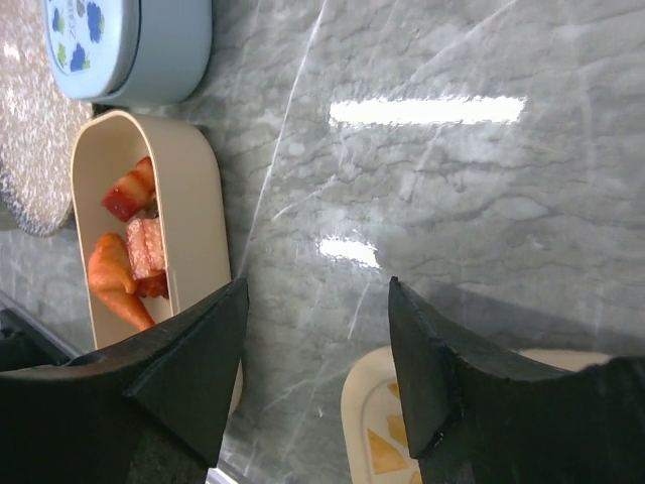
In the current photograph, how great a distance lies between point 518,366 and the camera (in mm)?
69

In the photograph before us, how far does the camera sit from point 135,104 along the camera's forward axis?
0.219 metres

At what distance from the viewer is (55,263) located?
0.405m

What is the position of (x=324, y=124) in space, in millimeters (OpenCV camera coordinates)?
(-3, -52, 180)

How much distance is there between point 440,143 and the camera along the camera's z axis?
0.149 metres

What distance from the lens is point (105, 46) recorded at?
0.185 m

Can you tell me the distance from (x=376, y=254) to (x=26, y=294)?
50.2cm

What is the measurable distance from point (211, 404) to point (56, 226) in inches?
12.87

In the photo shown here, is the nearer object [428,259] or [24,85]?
[428,259]

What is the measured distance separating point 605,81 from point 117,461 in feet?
0.501

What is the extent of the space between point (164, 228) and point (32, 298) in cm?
39.6

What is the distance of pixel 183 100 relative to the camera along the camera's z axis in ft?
0.785

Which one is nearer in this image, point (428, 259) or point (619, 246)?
point (619, 246)

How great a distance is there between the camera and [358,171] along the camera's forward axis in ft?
0.564

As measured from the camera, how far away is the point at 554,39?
123mm

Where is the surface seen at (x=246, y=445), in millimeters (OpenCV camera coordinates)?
(-52, 128, 245)

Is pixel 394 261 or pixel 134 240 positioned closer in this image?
pixel 394 261
